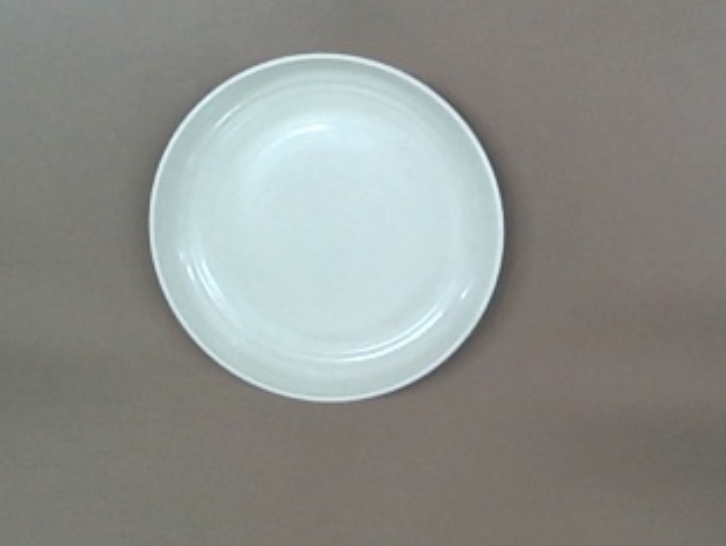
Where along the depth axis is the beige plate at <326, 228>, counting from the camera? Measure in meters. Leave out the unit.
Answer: 0.537
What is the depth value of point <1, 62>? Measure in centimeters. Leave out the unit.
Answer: 54.5
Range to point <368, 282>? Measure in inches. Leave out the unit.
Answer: 21.3
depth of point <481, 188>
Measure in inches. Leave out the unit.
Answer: 20.1
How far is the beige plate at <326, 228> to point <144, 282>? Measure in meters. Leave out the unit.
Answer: 0.115
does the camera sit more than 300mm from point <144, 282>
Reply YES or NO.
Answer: YES
